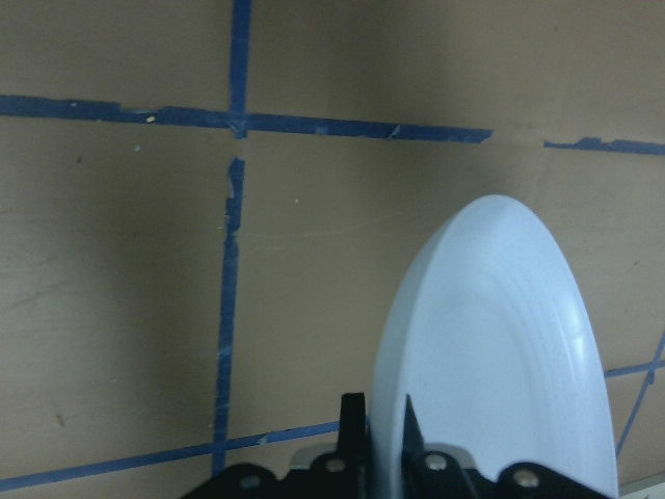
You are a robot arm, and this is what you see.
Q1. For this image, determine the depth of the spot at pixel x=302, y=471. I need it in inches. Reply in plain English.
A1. Along the camera's viewing axis, the spot at pixel x=302, y=471 is 4.5 in out.

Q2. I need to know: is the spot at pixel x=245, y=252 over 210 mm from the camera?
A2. yep

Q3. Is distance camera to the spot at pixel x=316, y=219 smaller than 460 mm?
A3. yep

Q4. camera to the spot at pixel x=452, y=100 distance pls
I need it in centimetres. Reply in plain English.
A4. From the viewpoint of this photo, the spot at pixel x=452, y=100 is 32.9 cm away.

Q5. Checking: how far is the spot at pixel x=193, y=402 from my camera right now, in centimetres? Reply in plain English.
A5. Relative to the camera, the spot at pixel x=193, y=402 sits at a depth of 34.2 cm.

